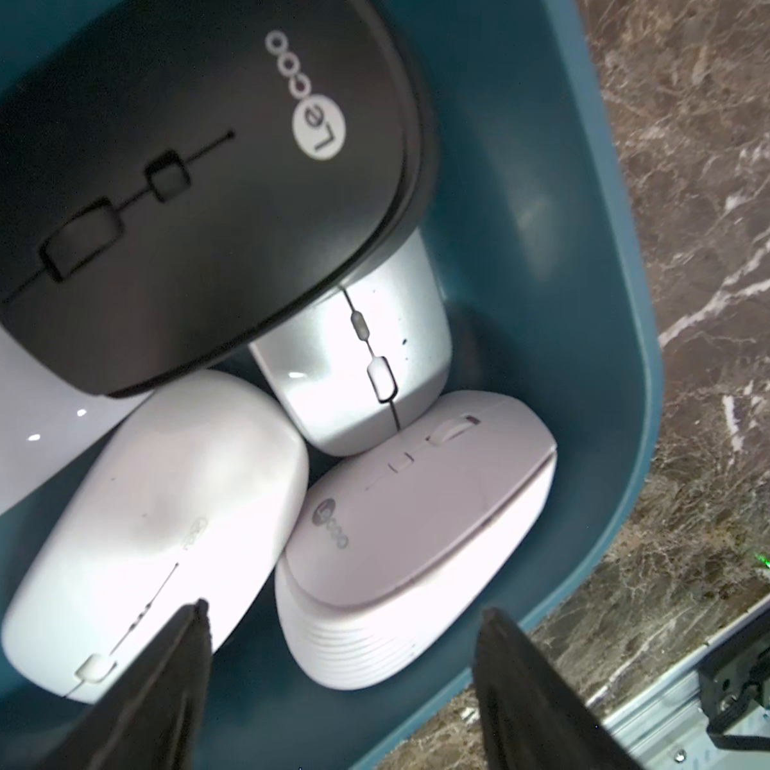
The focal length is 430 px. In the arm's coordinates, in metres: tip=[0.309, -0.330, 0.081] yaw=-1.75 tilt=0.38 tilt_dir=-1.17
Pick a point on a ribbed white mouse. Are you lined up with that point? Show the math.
Ribbed white mouse: at (416, 520)
Spot straight below the gripper: (308, 548)
Offset right in the picture ≈ 0.027 m
Offset up in the picture ≈ 0.010 m
Picture right, in the arm's axes = (cos(yaw), sin(yaw)) = (cos(-1.75), sin(-1.75)) = (-0.178, -0.984)
Picture up, in the arm's axes = (-sin(yaw), cos(yaw)) = (0.984, -0.178)
Move = offset right × picture right + offset up × picture up = 0.027 × (-0.178, -0.984) + 0.010 × (0.984, -0.178) = (0.005, -0.028) m
New position = tip + move = (0.309, -0.330) + (0.005, -0.028) = (0.314, -0.358) m
Length of the move = √(0.005² + (-0.028)²) = 0.028 m
Lined up (within 0.02 m)? 0.028 ≥ 0.02, so no
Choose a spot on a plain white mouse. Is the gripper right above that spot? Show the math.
Plain white mouse: at (356, 359)
Spot straight below the gripper: (308, 548)
Offset right in the picture ≈ 0.018 m
Offset up in the picture ≈ 0.048 m
Picture right, in the arm's axes = (cos(yaw), sin(yaw)) = (cos(-1.75), sin(-1.75)) = (-0.178, -0.984)
Picture up, in the arm's axes = (-sin(yaw), cos(yaw)) = (0.984, -0.178)
Move = offset right × picture right + offset up × picture up = 0.018 × (-0.178, -0.984) + 0.048 × (0.984, -0.178) = (0.044, -0.026) m
New position = tip + move = (0.309, -0.330) + (0.044, -0.026) = (0.353, -0.356) m
Length of the move = √(0.044² + (-0.026)²) = 0.051 m
Lined up (within 0.02 m)? 0.051 ≥ 0.02, so no
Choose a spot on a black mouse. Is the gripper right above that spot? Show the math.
Black mouse: at (202, 164)
Spot straight below the gripper: (308, 548)
Offset right in the picture ≈ -0.021 m
Offset up in the picture ≈ 0.089 m
Picture right, in the arm's axes = (cos(yaw), sin(yaw)) = (cos(-1.75), sin(-1.75)) = (-0.178, -0.984)
Picture up, in the arm's axes = (-sin(yaw), cos(yaw)) = (0.984, -0.178)
Move = offset right × picture right + offset up × picture up = -0.021 × (-0.178, -0.984) + 0.089 × (0.984, -0.178) = (0.091, 0.005) m
New position = tip + move = (0.309, -0.330) + (0.091, 0.005) = (0.400, -0.325) m
Length of the move = √(0.091² + 0.005²) = 0.091 m
Lined up (within 0.02 m)? 0.091 ≥ 0.02, so no
